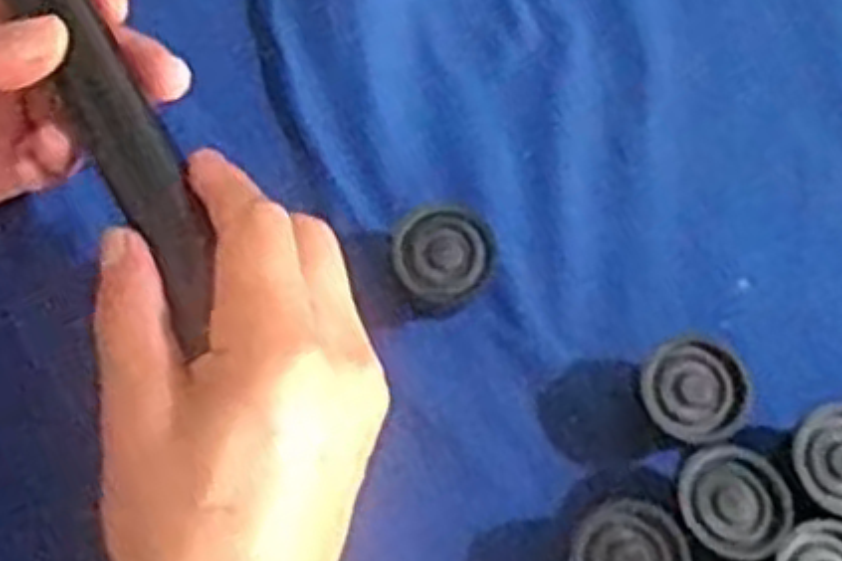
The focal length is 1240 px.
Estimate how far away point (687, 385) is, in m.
0.407
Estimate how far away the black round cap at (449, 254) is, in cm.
43.5
